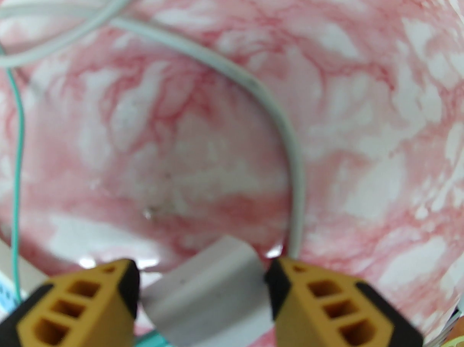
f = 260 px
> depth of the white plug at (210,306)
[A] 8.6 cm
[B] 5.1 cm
A
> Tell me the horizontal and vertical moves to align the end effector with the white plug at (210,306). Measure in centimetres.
right: 0.0 cm, down: 1.0 cm
